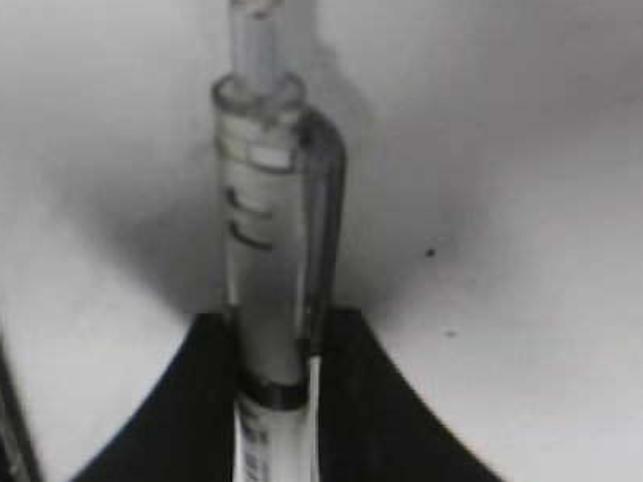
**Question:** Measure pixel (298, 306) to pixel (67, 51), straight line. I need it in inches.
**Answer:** Roughly 1.7 inches

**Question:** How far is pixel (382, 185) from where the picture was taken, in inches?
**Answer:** Roughly 4.2 inches

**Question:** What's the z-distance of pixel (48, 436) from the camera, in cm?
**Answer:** Roughly 13.6 centimetres

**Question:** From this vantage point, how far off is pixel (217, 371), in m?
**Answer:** Roughly 0.098 metres

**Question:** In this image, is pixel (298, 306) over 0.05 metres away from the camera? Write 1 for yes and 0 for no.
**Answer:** 1

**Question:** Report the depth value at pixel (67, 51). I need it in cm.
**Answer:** Roughly 9.1 centimetres

